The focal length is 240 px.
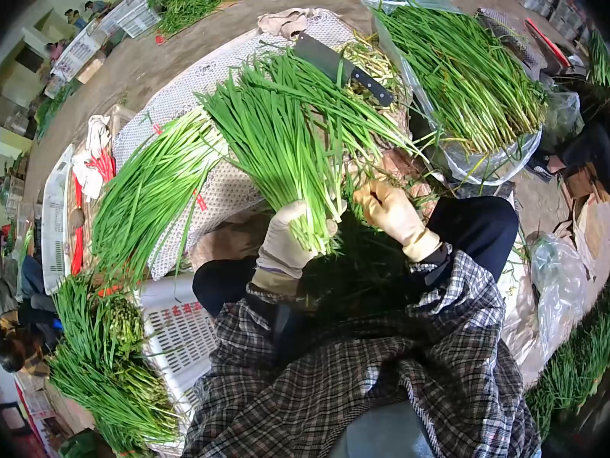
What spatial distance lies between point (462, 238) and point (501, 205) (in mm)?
105

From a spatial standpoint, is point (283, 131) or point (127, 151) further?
point (127, 151)

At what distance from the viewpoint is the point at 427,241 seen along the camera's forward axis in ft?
0.993

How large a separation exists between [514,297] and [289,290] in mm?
941

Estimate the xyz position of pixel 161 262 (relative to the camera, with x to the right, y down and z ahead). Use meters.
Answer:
(-0.333, 0.076, 0.468)

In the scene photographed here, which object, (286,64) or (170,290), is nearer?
(286,64)

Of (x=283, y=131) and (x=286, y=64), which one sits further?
(x=286, y=64)

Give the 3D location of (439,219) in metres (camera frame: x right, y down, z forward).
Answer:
(0.306, -0.022, 0.471)

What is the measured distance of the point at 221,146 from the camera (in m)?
0.413

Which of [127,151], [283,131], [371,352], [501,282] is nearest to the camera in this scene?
[371,352]

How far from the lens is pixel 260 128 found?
0.400m

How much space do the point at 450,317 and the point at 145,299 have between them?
2.193 feet

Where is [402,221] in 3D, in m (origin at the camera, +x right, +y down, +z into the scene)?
(0.139, -0.011, 0.314)

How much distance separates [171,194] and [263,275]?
0.857 feet

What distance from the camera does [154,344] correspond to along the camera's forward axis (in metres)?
0.452

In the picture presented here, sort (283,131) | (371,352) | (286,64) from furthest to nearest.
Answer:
(286,64) → (283,131) → (371,352)

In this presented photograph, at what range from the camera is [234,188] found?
0.426 m

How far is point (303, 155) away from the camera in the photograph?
368mm

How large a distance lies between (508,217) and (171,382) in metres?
0.813

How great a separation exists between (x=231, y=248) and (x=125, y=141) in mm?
525

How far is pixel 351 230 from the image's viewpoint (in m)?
0.595

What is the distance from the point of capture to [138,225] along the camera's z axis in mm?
416

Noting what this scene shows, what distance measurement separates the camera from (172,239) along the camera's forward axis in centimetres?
43.7
